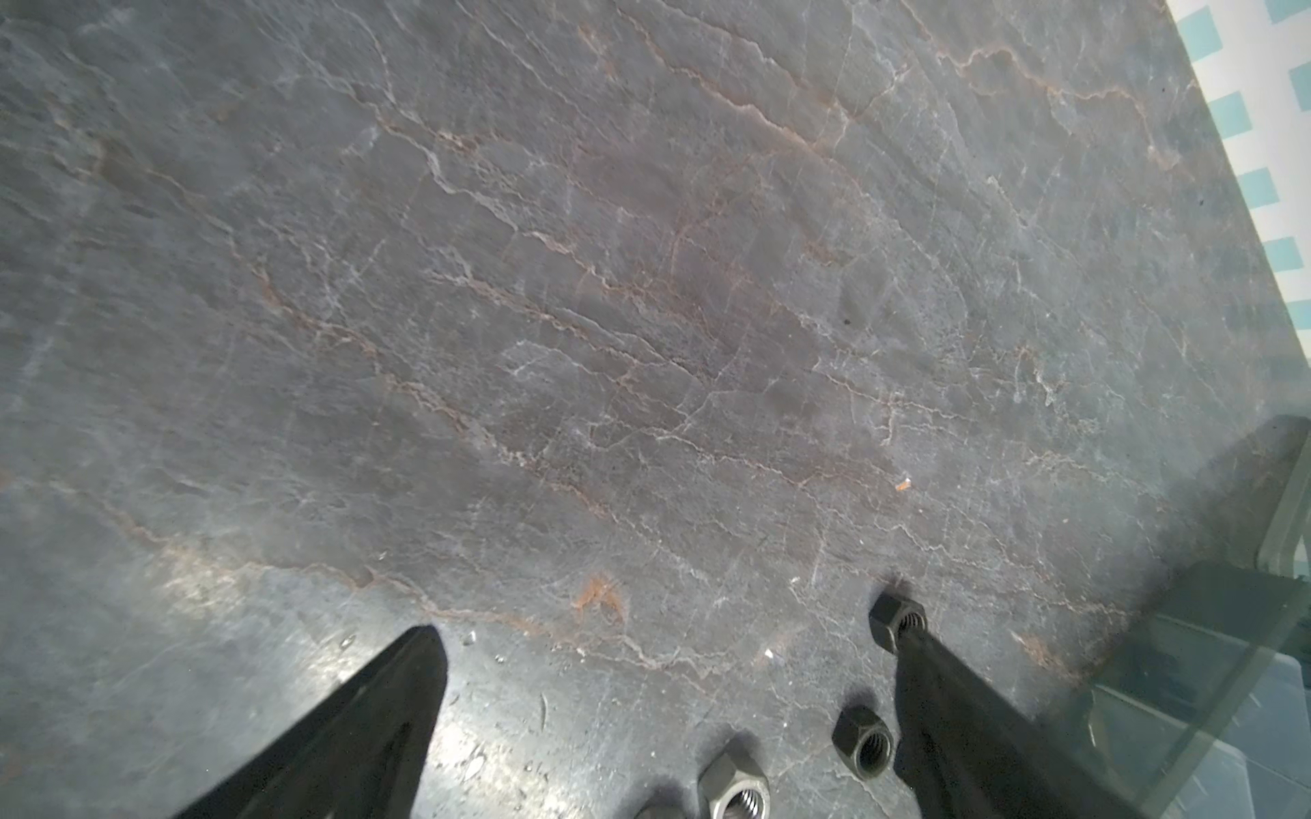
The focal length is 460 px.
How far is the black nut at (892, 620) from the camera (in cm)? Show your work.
True size ≈ 2.2 cm
Edge pixels: (873, 636), (915, 602)
Size in pixels = √((915 − 873)² + (636 − 602)²) = 54 px
Depth = focal length × true size ÷ size in pixels = 460 × 2.2 ÷ 54 = 18.7 cm
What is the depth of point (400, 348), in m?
0.132
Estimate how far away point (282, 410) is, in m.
0.122
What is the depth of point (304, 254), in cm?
12.4
